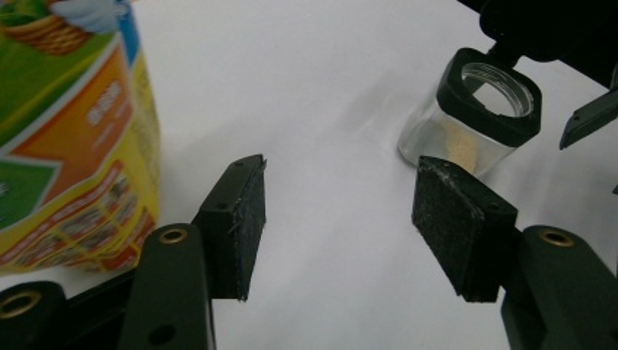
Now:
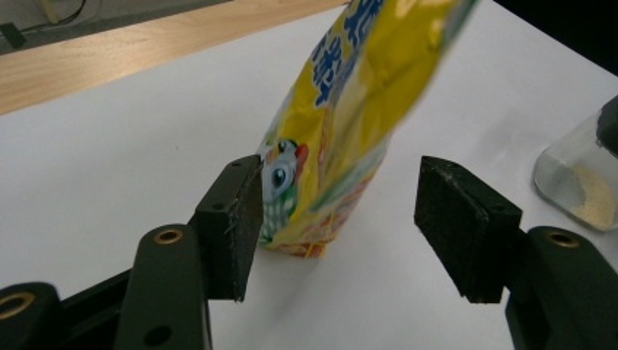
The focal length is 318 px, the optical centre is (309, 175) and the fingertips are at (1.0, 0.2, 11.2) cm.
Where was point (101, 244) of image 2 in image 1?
out of view
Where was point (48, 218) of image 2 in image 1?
out of view
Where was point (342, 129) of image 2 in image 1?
out of view
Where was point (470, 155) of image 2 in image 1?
[334, 127]
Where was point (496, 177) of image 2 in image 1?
[359, 145]
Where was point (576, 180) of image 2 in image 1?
[442, 139]
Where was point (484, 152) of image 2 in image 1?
[351, 121]
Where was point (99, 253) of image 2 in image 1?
out of view
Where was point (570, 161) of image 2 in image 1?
[437, 120]
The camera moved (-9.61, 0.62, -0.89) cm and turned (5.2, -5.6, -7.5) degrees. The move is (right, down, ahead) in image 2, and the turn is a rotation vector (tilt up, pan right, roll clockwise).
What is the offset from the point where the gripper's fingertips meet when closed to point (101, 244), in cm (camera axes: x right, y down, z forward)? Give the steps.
In image 1: out of view, so can't triangulate
Estimated depth ~ 17.9 cm
Right of the camera = (x - centre x) * depth / focal length = (101 - 309) * 17.9 / 318 = -11.7 cm
Down from the camera = (y - centre y) * depth / focal length = (244 - 175) * 17.9 / 318 = 3.9 cm
From the fingertips = (right, down, depth) - fingertips = (-11.7, 3.9, 17.9) - (1.0, 0.2, 11.2) = (-12.7, 3.7, 6.7) cm
Between the fingers? no
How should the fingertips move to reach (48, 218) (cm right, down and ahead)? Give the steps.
In image 1: out of view, so can't triangulate
Estimated depth ~ 18.3 cm
Right of the camera ~ -15.2 cm
Down from the camera ~ 2.5 cm
From the fingertips = (right, down, depth) - fingertips = (-15.2, 2.5, 18.3) - (1.0, 0.2, 11.2) = (-16.2, 2.3, 7.1) cm
Between the fingers? no
